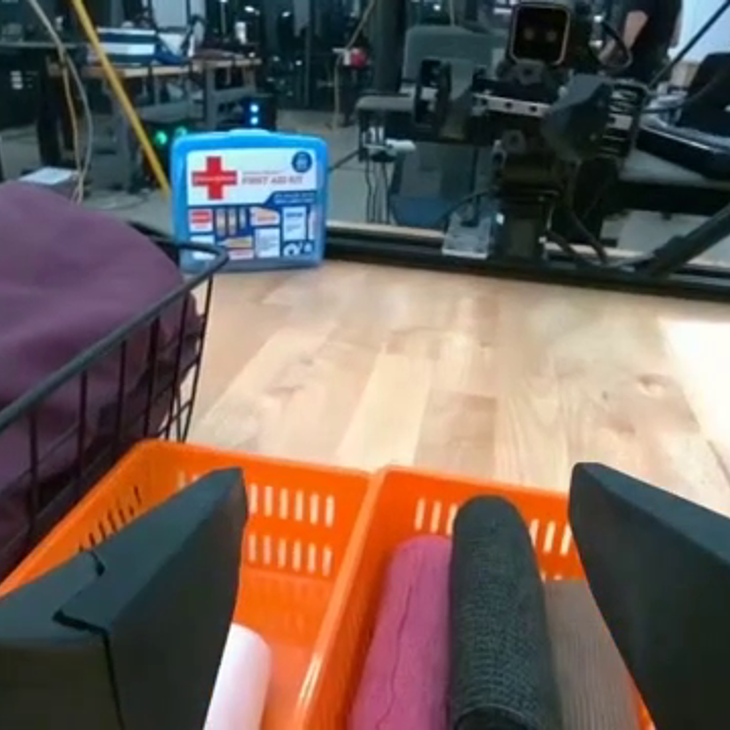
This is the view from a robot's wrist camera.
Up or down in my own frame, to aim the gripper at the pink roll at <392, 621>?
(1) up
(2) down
2
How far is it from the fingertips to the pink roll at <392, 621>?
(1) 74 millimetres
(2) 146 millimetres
2
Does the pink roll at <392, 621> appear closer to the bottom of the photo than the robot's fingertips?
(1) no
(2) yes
2
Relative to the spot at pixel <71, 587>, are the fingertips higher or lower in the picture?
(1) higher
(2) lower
1
